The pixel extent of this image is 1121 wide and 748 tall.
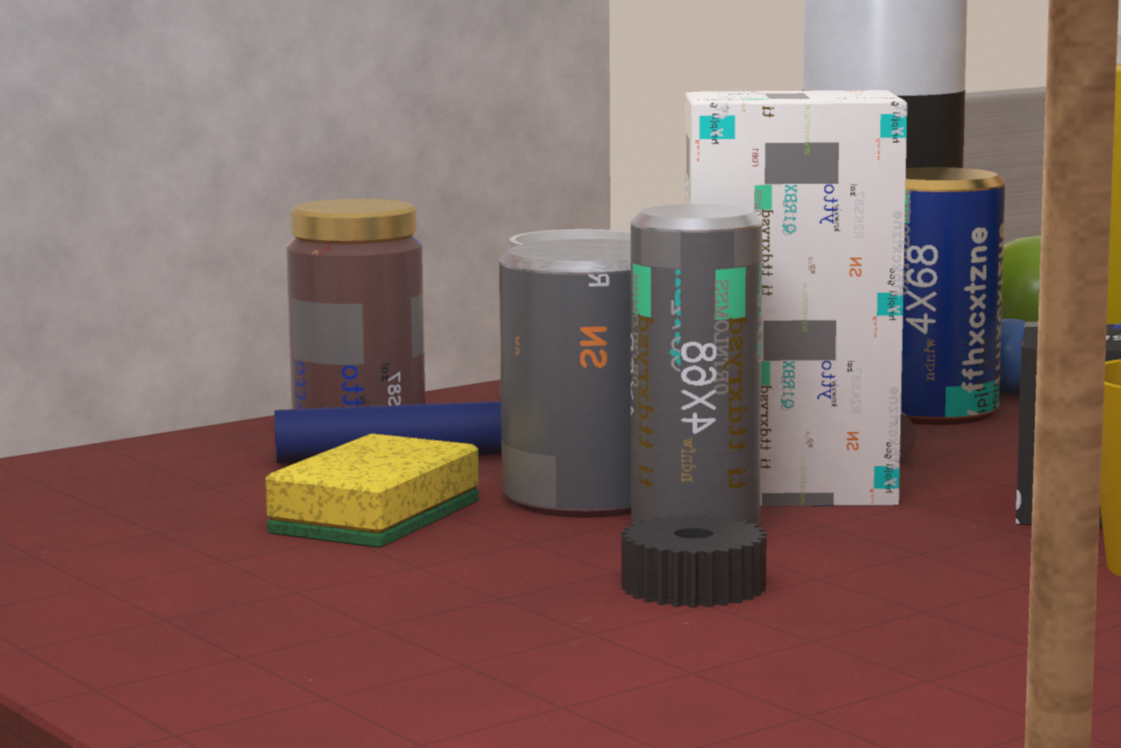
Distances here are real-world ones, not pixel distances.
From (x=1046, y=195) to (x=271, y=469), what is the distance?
2.240 feet

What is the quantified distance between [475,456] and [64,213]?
0.51 metres

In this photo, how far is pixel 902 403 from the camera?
46.02 inches

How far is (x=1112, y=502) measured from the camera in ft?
2.95

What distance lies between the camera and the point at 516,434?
100.4 centimetres

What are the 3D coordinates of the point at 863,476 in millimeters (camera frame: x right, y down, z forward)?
(130, 44, 1010)

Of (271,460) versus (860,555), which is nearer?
(860,555)

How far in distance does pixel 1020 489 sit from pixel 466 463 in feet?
0.77

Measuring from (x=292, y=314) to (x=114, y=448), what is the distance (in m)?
0.11

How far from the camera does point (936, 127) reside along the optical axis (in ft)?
4.10

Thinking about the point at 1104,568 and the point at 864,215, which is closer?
the point at 1104,568

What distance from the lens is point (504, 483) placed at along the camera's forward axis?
1021mm

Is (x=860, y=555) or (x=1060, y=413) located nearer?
(x=1060, y=413)

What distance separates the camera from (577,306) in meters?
0.98

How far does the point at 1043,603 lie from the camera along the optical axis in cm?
46.2

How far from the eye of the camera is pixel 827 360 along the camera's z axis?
3.282 ft

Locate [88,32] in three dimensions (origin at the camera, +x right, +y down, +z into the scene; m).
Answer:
(-0.287, -0.207, 1.429)
